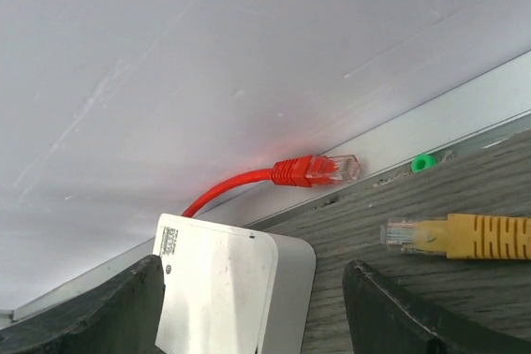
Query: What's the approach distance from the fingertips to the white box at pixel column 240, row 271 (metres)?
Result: The white box at pixel column 240, row 271 is 0.011 metres ahead.
